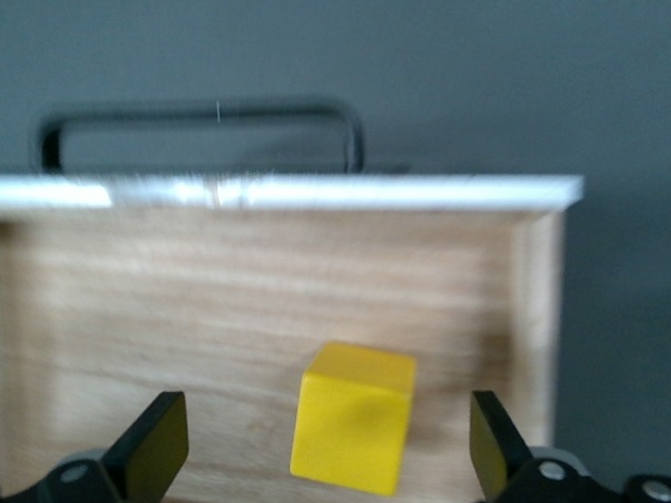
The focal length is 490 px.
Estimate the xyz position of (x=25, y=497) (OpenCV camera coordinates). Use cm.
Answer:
(-6.8, 5.4, 10.9)

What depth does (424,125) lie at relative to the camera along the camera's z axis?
339mm

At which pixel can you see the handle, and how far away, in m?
[196, 114], 0.360 m

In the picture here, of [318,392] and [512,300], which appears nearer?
[318,392]

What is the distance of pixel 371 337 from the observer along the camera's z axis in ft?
0.969

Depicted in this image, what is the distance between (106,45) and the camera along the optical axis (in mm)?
366

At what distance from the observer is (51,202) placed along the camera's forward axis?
0.227 m

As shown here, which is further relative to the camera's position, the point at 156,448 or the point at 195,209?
the point at 195,209

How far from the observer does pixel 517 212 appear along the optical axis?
234 mm

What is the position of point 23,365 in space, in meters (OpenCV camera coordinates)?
(-0.212, 0.077, 0.335)

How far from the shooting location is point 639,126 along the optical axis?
315 millimetres

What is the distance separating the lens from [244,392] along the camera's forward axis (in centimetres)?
31.3

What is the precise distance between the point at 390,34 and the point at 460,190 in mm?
186

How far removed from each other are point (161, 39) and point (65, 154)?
12.2 cm

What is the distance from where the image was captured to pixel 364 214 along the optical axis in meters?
0.285

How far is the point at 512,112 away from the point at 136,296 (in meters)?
0.279

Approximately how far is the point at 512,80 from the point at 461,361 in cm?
19.2
